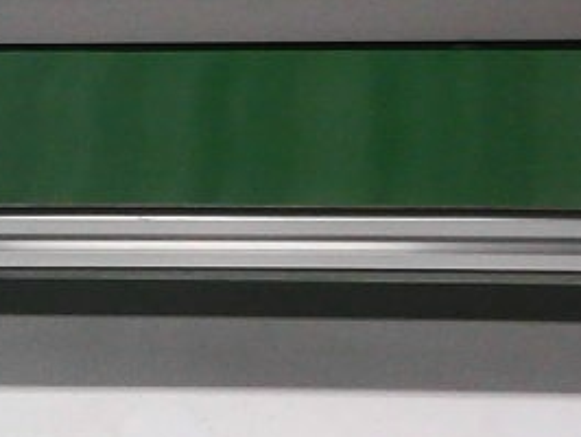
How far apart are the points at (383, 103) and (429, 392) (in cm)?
12.2
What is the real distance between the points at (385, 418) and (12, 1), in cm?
43.5
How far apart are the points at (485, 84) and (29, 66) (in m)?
0.201
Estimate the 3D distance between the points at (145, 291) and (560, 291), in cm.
16.7
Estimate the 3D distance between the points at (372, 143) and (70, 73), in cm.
14.6
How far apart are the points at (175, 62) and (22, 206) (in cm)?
13.7
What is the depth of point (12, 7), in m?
0.692
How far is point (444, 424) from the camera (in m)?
0.358
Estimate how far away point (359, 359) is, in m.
0.394
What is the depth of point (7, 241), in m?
0.369
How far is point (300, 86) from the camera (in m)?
0.454
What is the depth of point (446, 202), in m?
0.357
